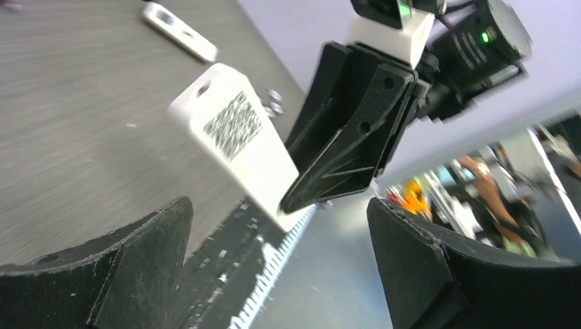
Which of these two is further from the camera: the spot at pixel (376, 149), the spot at pixel (29, 252)?

The spot at pixel (29, 252).

I'd like the distance from the camera to the spot at pixel (120, 68).

44.1 centimetres.

Between the spot at pixel (379, 106) and the spot at pixel (438, 237), which is further from where the shot was taken?

The spot at pixel (379, 106).

Guess how far the spot at pixel (268, 286) is from the lens.

46.5 centimetres.

